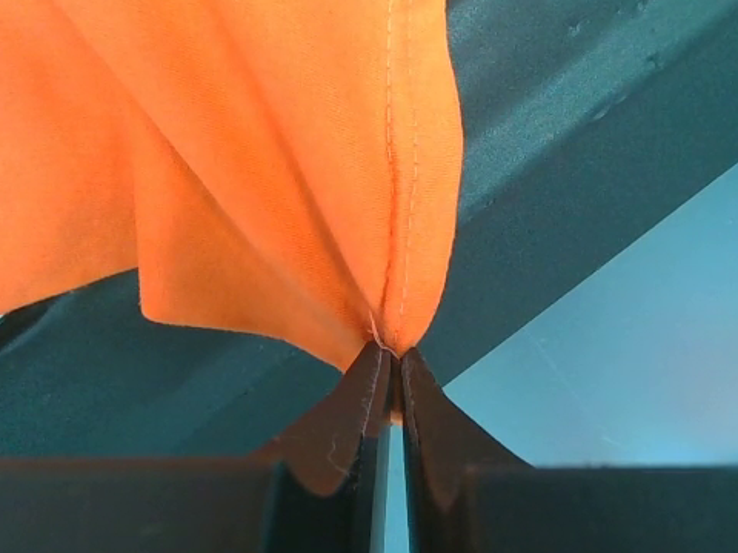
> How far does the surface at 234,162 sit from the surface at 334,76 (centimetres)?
3.1
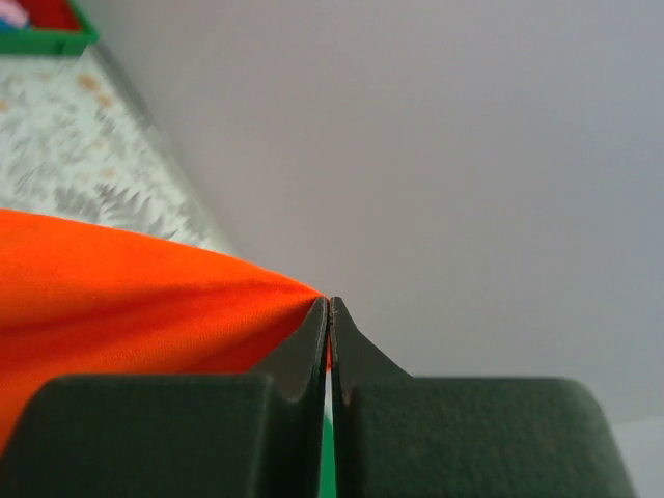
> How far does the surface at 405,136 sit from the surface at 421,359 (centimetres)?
35.7
